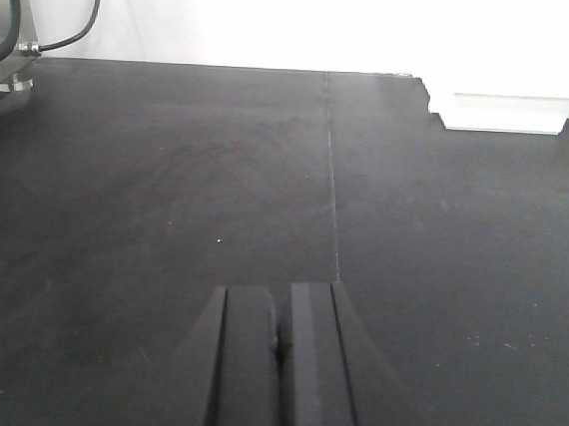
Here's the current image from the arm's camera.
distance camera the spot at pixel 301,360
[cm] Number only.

8.7

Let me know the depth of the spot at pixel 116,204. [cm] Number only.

42.8

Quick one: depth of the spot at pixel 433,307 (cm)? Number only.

34.0

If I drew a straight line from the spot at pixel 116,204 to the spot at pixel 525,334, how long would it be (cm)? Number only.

33.1

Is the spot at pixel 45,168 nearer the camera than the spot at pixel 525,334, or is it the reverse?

spot at pixel 525,334

